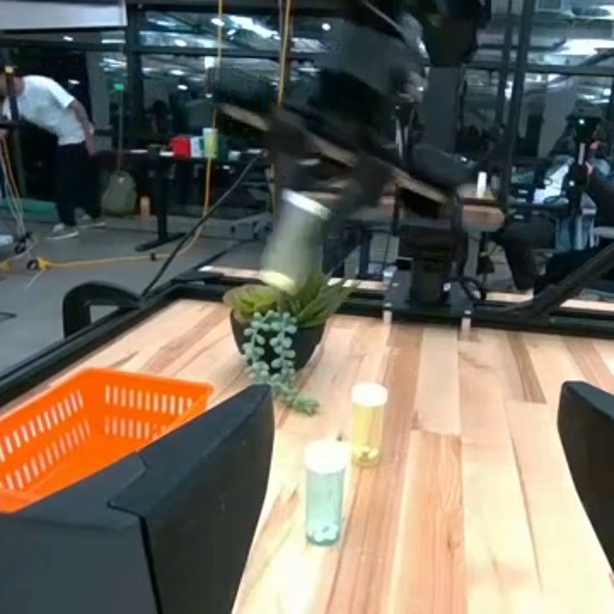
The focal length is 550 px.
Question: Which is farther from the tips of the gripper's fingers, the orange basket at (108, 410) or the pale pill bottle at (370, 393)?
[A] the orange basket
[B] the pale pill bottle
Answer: [A]

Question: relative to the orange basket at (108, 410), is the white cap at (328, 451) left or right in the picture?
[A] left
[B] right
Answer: [B]

